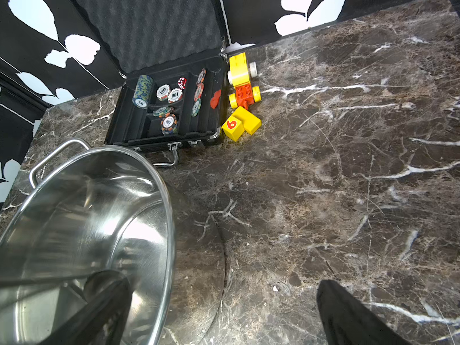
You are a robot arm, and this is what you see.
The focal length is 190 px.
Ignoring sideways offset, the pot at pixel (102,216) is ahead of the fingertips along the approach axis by 0.204 metres.
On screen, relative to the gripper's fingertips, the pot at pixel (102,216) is higher.
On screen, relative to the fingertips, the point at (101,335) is lower.
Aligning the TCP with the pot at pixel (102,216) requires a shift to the left.
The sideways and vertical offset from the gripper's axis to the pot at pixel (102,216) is 0.206 metres left and 0.117 metres down.
